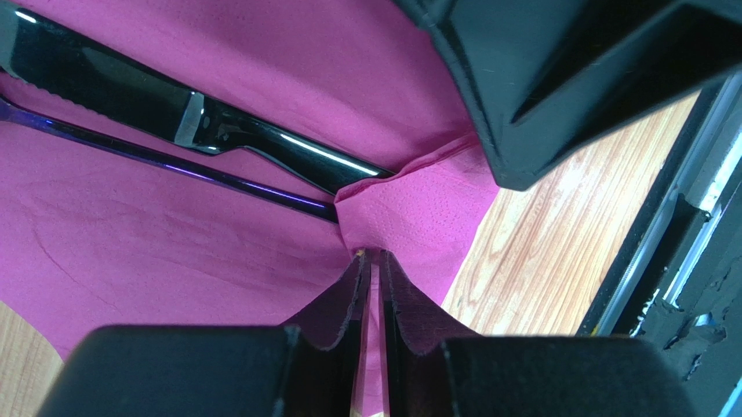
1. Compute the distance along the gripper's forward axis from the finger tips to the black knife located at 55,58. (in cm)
approx. 2.1 cm
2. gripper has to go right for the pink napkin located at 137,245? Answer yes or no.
no
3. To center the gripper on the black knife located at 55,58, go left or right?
left
